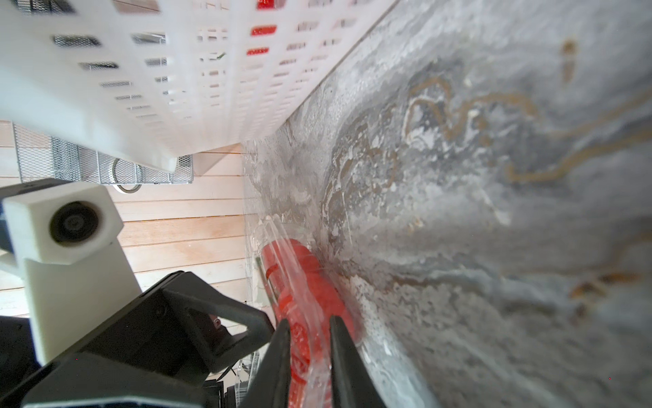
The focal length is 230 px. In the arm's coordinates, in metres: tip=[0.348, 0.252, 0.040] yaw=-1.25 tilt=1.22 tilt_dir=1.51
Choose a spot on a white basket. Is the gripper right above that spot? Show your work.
White basket: at (146, 85)
Spot straight below the gripper: (372, 316)
Gap right in the image ≈ -0.021 m
Gap up in the image ≈ 0.091 m
Image right, in the arm's axes = (cos(yaw), sin(yaw)) = (cos(-1.25), sin(-1.25)) = (0.315, -0.949)
Image up, in the arm's axes = (-sin(yaw), cos(yaw)) = (0.949, 0.315)
Move = gap right · image right + gap up · image up = -0.021 · (0.315, -0.949) + 0.091 · (0.949, 0.315) = (0.080, 0.049) m
Target = tip + move = (0.348, 0.252) + (0.080, 0.049) = (0.428, 0.301) m
Distance to move = √(0.080² + 0.049²) = 0.094 m
Lined up (within 0.02 m)? 0.094 ≥ 0.02, so no
